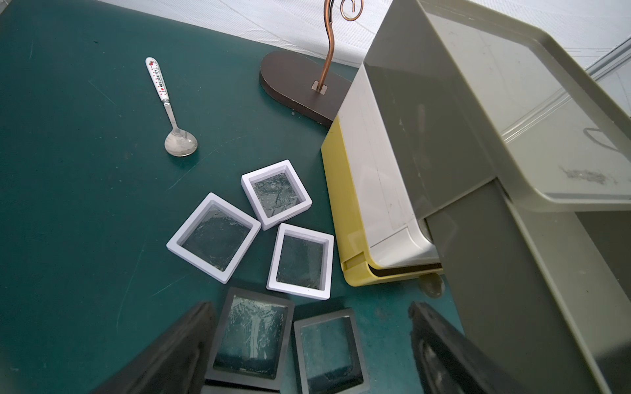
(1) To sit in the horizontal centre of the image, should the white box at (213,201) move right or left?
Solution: right
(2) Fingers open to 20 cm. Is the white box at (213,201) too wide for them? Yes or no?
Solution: no
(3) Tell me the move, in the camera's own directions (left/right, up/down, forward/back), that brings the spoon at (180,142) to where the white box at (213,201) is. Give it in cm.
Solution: right: 4.9, then down: 6.7, then back: 1.9
